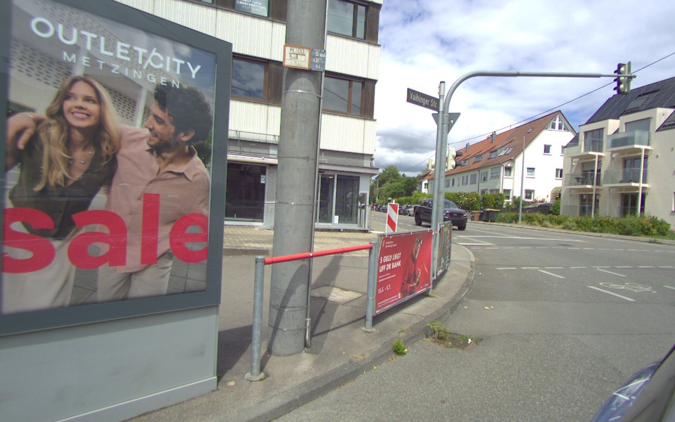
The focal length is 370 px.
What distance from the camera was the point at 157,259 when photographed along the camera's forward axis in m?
7.19

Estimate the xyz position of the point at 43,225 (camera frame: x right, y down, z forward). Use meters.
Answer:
(-1.68, 0.08, 2.06)

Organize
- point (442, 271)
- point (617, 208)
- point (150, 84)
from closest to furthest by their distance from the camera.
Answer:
point (150, 84)
point (442, 271)
point (617, 208)

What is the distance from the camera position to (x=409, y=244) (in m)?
4.99

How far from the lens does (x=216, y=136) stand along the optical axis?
2741mm

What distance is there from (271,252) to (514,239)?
11.8 m

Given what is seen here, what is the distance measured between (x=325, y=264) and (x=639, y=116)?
3305 cm

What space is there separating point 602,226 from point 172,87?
3143cm

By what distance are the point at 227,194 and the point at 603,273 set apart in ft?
29.2

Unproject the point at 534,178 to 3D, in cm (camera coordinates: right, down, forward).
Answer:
(2521, -395, 4797)

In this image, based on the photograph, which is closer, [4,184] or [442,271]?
[4,184]

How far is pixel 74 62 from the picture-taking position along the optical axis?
214 cm

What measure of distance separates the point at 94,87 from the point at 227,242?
4.22 ft

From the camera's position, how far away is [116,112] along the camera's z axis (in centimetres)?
231

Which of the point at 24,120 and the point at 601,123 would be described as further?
the point at 601,123

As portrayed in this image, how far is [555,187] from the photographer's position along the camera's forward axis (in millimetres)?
48117

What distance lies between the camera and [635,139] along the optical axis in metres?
28.0

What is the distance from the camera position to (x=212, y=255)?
314 inches

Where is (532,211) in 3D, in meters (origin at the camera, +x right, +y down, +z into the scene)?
(17.81, 0.06, 34.14)

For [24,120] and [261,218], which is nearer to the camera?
[24,120]

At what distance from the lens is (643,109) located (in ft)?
94.8

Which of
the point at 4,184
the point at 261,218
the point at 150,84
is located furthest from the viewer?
the point at 261,218

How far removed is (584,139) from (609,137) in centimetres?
233
